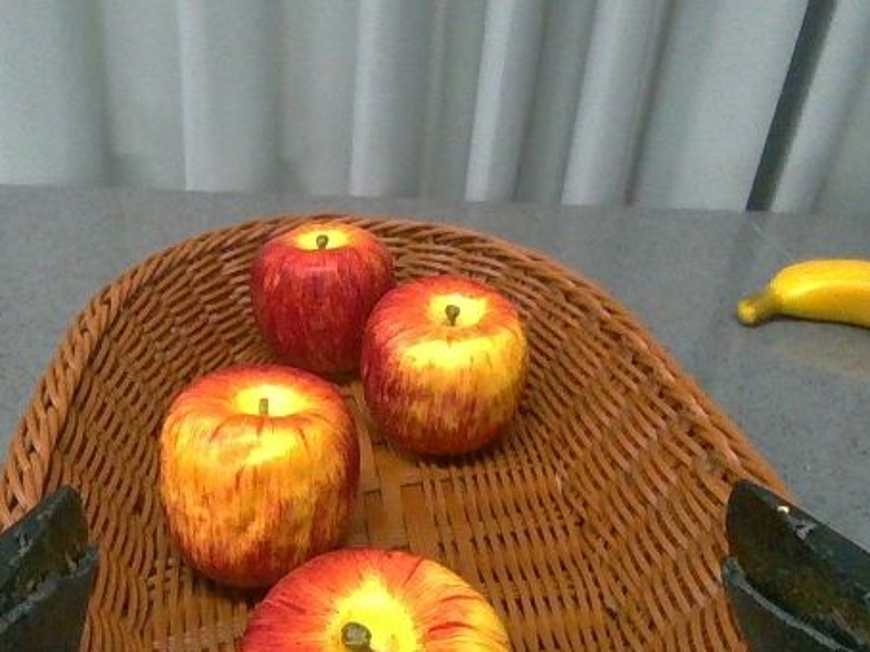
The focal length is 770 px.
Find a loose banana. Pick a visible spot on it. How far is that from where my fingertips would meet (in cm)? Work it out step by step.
Where the fingertips would meet: at (390, 494), depth ≈ 10.2 cm
Loose banana: at (851, 294), depth ≈ 45.9 cm
Forward = object depth − fingertip depth = 45.9 − 10.2 = 35.7 cm
Right of the fingertips ≈ 31.1 cm
Down from the fingertips ≈ -4.5 cm
Total distance = √(forward² + right² + down²) = √(35.7² + 31.1² + (-4.5)²) = 47.6 cm
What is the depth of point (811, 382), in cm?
41.4
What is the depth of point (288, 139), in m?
0.67
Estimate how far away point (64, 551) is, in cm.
8.9
